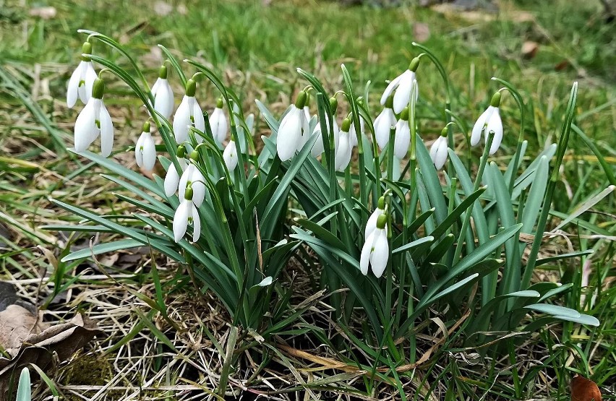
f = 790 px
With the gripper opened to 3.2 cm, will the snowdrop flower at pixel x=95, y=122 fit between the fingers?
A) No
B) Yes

B) Yes

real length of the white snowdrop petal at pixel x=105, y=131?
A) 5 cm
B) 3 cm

B) 3 cm

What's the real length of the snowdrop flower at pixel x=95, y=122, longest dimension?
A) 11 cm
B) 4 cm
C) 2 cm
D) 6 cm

B) 4 cm

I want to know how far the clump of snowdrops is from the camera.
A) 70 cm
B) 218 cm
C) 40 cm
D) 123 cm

C) 40 cm

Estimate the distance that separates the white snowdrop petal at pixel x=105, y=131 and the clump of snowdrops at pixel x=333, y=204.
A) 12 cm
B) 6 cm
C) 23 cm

A) 12 cm

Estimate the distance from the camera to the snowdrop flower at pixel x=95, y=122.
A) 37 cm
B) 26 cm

A) 37 cm

